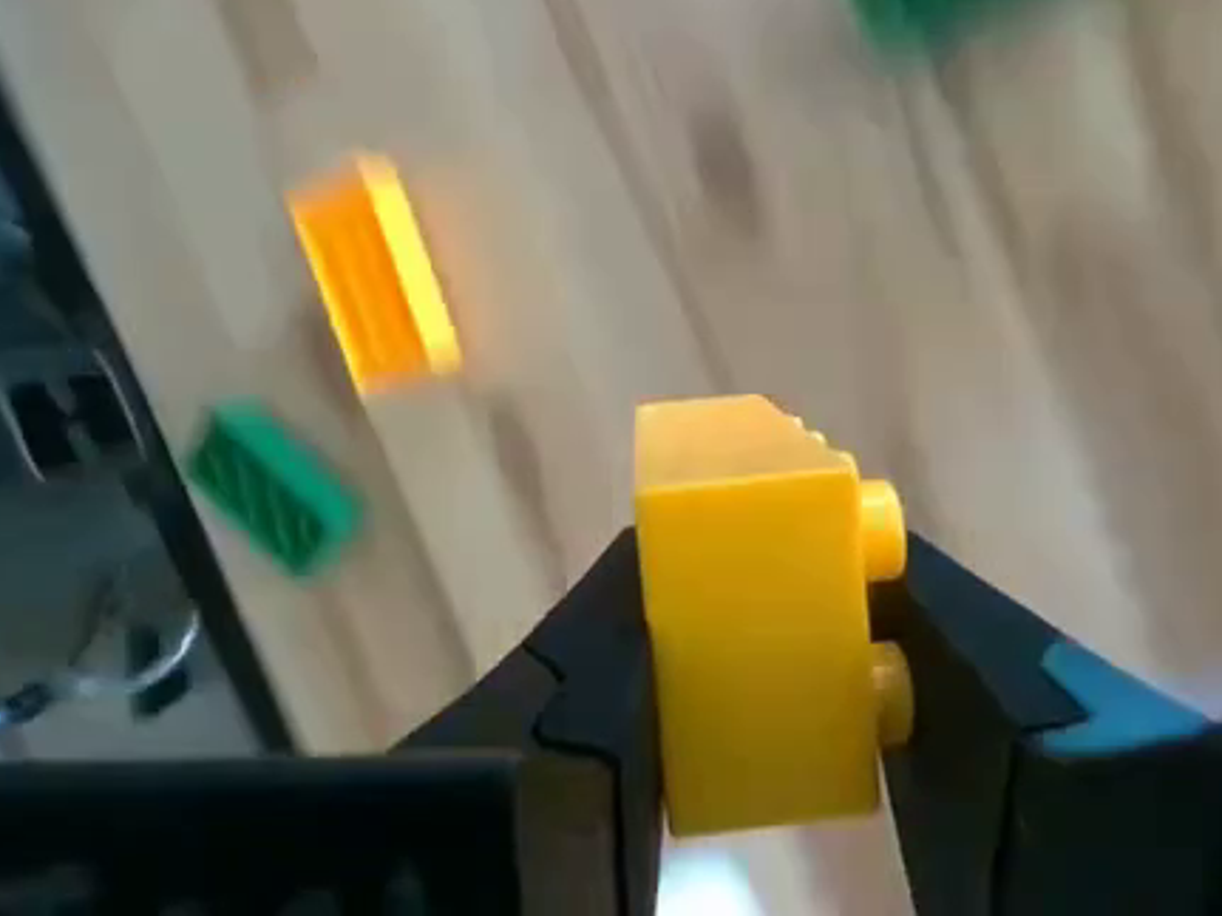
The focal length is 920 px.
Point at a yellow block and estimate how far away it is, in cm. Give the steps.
Position in the image: (766, 528)
Edge pixels: (648, 621), (863, 600)
Span in pixels = √((863 - 648)² + (621 - 600)²) = 216 px
True span ≈ 1.9 cm
Depth = focal length × true span / span in pixels = 920 × 1.9 / 216 = 8.1 cm
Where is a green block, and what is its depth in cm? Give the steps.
Position in the image: (265, 477)
Edge pixels: (208, 423), (334, 550)
Span in pixels = √((334 - 208)² + (550 - 423)²) = 179 px
True span ≈ 6.5 cm
Depth = focal length × true span / span in pixels = 920 × 6.5 / 179 = 33.4 cm
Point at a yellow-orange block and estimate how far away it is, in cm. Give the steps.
Position in the image: (352, 208)
Edge pixels: (337, 173), (411, 379)
Span in pixels = √((411 - 337)² + (379 - 173)²) = 219 px
True span ≈ 7.0 cm
Depth = focal length × true span / span in pixels = 920 × 7.0 / 219 = 29.4 cm
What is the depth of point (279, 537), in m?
0.332
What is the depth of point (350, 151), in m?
0.317
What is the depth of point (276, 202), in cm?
32.9
